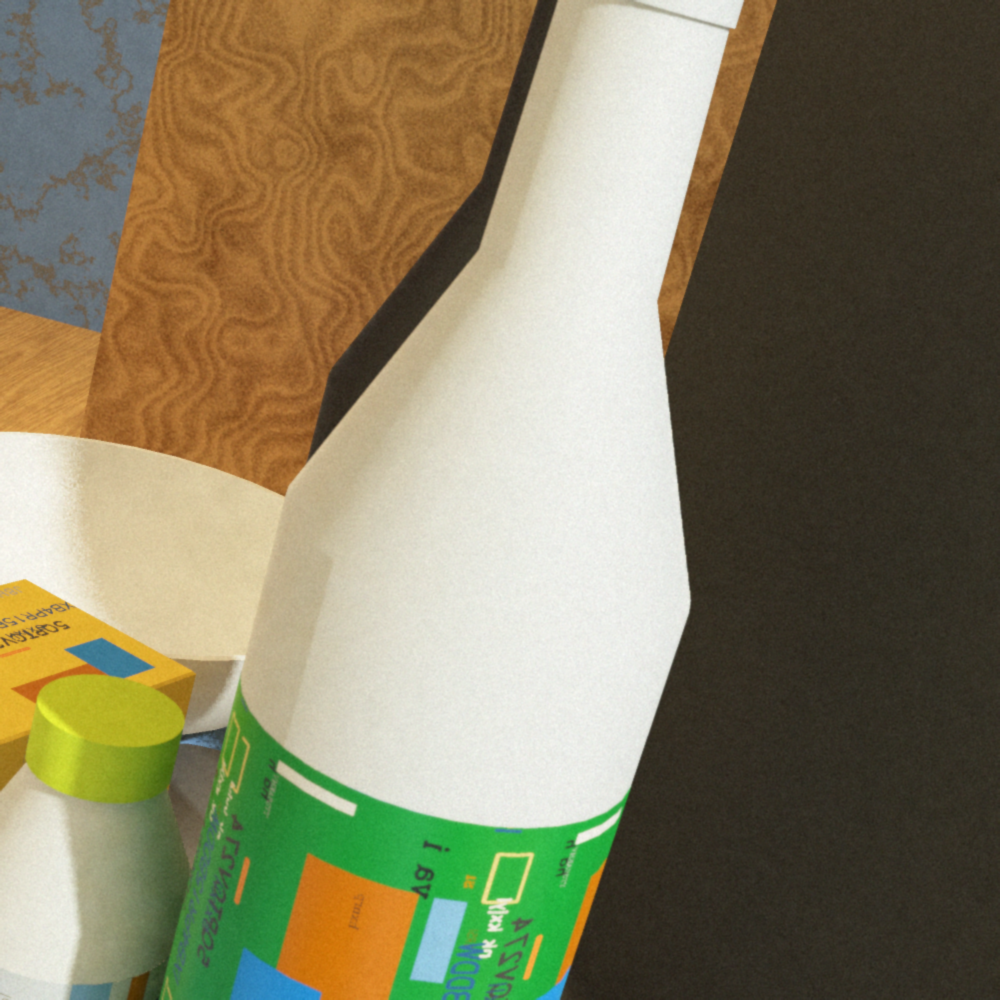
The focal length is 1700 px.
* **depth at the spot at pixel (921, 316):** 16.8 in
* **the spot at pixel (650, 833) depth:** 19.9 in
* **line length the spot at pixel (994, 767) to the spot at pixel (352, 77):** 24.3 in
